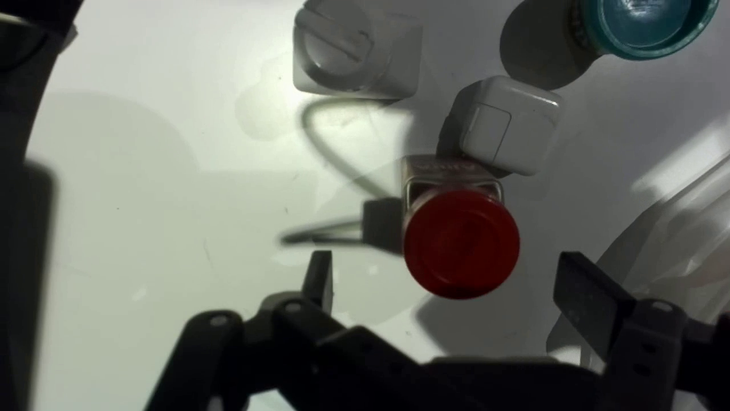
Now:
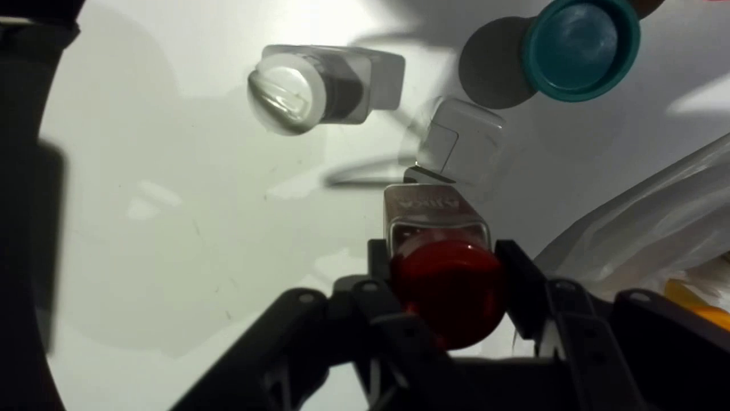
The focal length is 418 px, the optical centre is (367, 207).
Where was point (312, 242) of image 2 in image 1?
[339, 259]
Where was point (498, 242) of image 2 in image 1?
moved
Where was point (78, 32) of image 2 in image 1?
[75, 34]
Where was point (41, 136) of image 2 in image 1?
[28, 157]
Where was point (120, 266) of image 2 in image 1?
[115, 305]
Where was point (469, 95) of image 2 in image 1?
[513, 77]
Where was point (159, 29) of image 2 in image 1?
[166, 26]
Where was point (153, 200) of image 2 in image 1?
[155, 222]
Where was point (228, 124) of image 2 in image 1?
[243, 128]
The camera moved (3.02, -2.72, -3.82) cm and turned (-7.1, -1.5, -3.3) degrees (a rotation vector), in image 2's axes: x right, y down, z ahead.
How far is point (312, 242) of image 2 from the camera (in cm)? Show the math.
In image 1: (339, 259)
Lens distortion: small
With the camera's turn undone = (339, 259) rotated by (7.1, 1.5, 3.3) degrees = (349, 206)
Shift in x = 349 - 312 = 37 px
Pixels from centre = 349 - 367 = -18 px
Depth = (focal length * move right - pixels from centre * move ahead) / shift = (418 * 3.02 - (-18) * (-3.82)) / 37 = (1262.36 - 68.76) / 37 = 1193.6 / 37 = 32.3 cm
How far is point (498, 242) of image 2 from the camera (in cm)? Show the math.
In image 1: it moved, so can't triangulate
Estimated depth ≈ 16.4 cm
